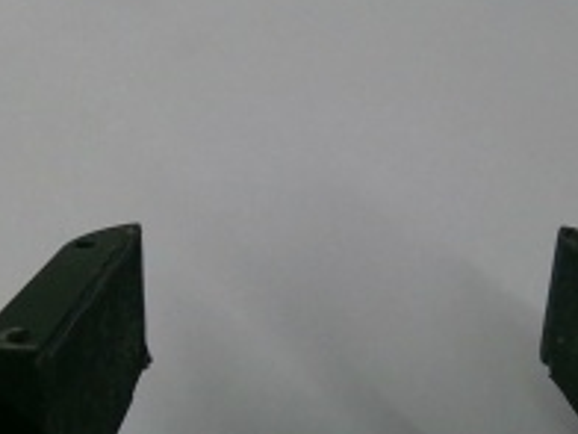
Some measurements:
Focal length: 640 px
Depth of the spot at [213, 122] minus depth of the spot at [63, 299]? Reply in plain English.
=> With the spot at [63, 299] set to zero depth, the spot at [213, 122] sits at 0.110 m.
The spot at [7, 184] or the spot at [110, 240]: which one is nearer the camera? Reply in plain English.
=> Out of the spot at [7, 184] and the spot at [110, 240], closest to the camera is the spot at [110, 240].
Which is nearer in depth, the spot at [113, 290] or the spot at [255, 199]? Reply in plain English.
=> Out of the spot at [113, 290] and the spot at [255, 199], closest to the camera is the spot at [113, 290].
